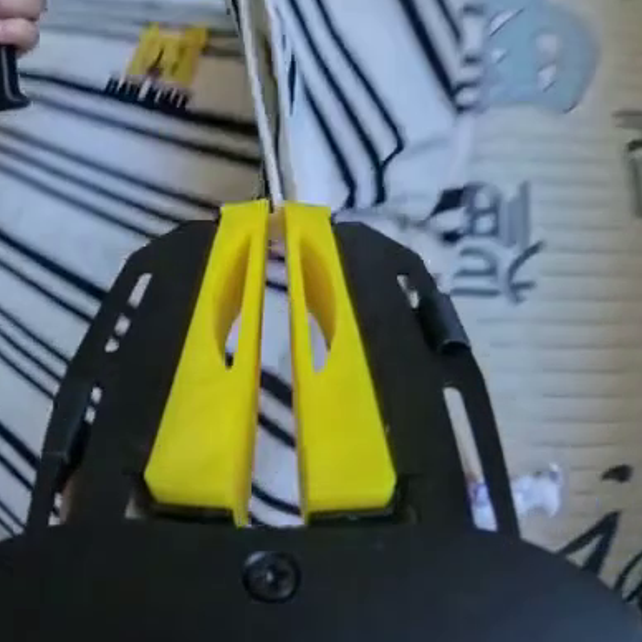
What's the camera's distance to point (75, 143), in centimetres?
around 30.5 cm
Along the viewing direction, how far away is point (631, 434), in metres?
around 0.227 m
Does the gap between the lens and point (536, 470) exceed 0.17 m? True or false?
true
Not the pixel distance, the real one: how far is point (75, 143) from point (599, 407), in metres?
around 0.392 m
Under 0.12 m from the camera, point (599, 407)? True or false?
false
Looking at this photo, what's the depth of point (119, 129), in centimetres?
around 29.7 cm
